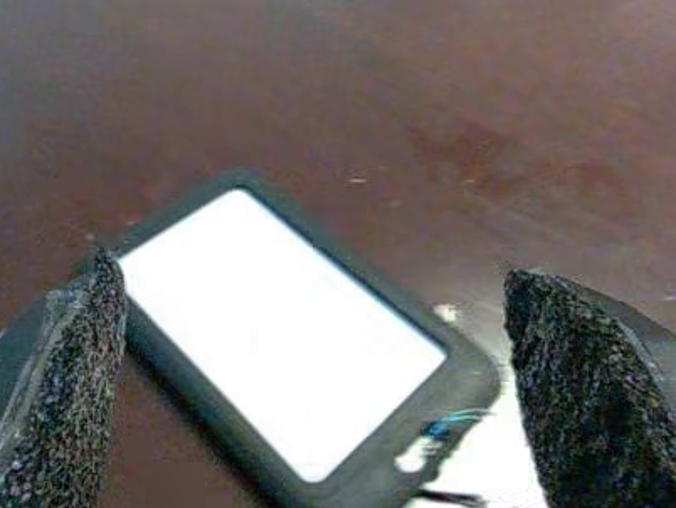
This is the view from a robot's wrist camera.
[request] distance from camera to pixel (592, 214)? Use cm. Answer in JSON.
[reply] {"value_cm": 21.8}
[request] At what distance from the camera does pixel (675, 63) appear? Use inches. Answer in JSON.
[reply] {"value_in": 11.1}
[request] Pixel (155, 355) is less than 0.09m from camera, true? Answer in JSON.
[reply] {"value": false}
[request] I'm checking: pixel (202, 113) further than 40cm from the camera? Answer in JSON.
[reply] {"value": false}
